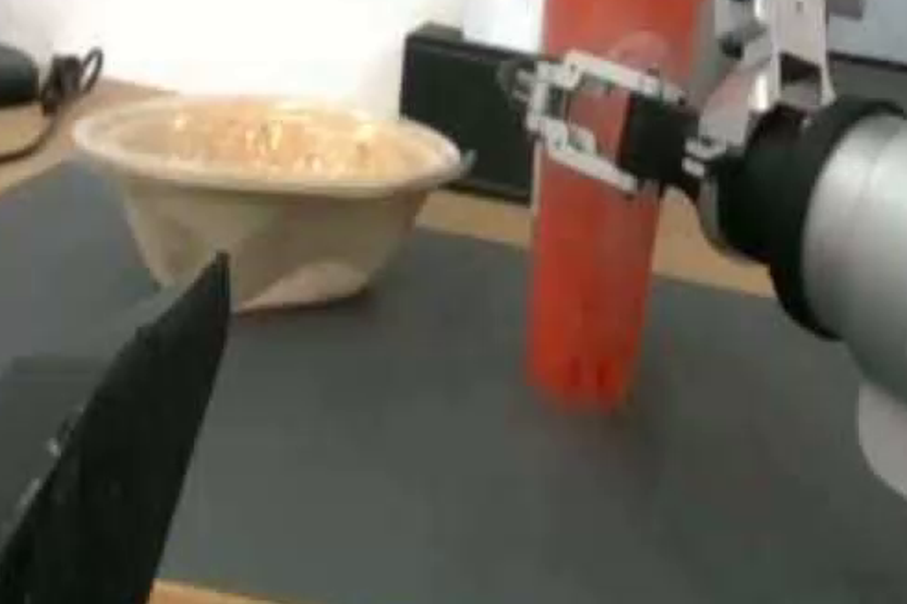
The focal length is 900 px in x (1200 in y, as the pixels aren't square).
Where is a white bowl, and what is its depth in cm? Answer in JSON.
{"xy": [303, 189], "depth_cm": 44.1}
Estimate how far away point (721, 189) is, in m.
0.36
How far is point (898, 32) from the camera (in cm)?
297.2
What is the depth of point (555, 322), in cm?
45.0
